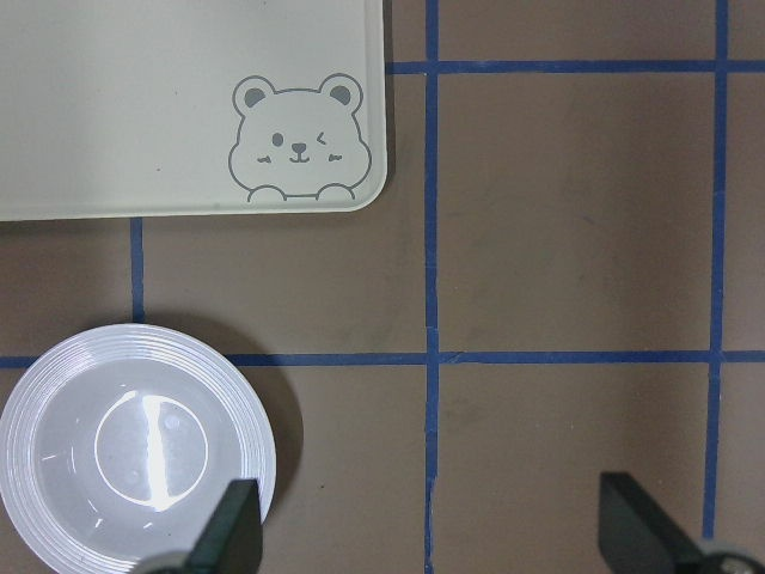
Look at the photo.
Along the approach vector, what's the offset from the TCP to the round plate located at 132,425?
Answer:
294 millimetres.
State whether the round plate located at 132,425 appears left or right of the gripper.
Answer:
Left.
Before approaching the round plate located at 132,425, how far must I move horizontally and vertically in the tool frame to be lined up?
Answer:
224 millimetres left / 91 millimetres down.
